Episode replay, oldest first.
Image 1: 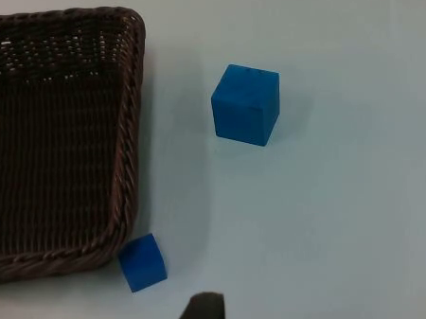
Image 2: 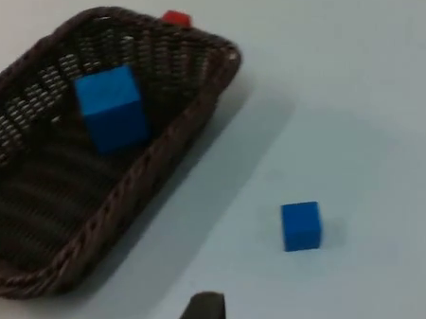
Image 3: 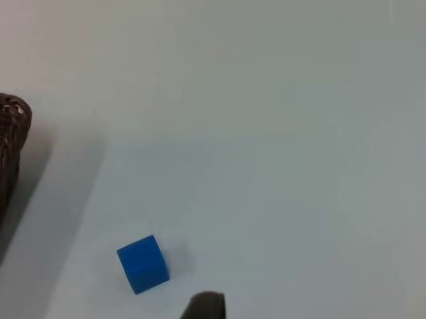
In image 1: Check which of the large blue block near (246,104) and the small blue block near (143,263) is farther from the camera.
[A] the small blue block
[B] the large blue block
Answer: B
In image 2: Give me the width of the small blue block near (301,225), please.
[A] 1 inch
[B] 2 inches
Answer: A
